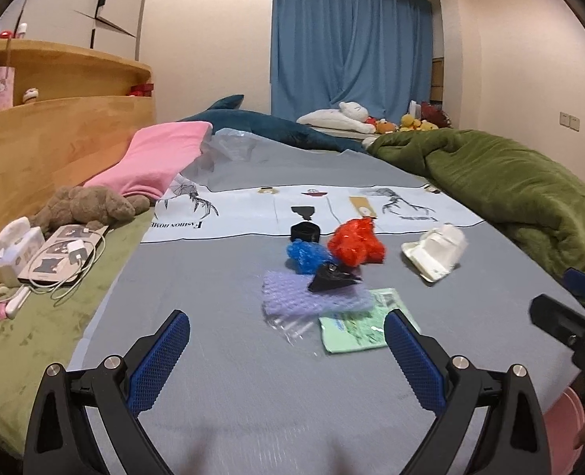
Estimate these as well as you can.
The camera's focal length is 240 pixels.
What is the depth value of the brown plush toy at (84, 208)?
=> Around 0.420 metres.
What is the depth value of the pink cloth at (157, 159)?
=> Around 0.713 metres.
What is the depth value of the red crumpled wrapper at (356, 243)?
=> Around 0.338 metres.
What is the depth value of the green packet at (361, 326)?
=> Around 0.279 metres.
